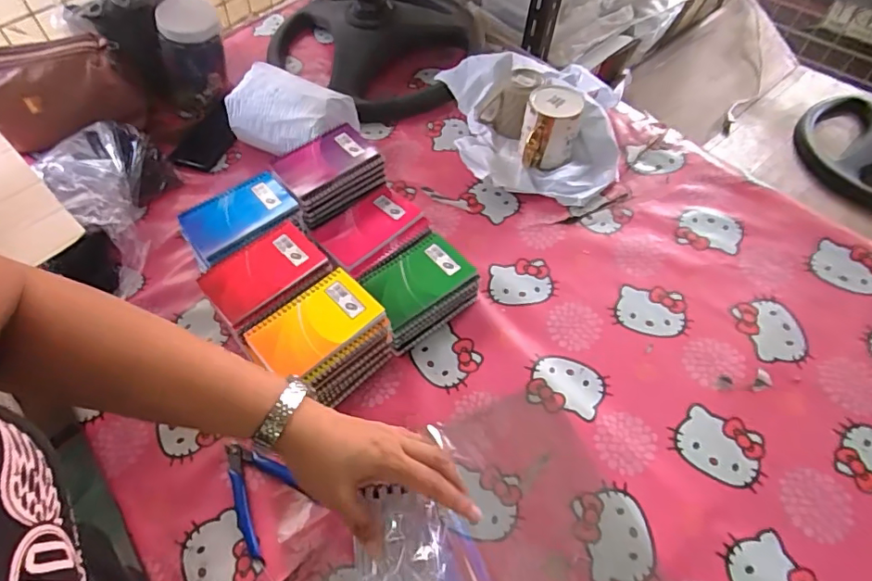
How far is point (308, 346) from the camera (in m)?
0.550
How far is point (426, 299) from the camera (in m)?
0.634
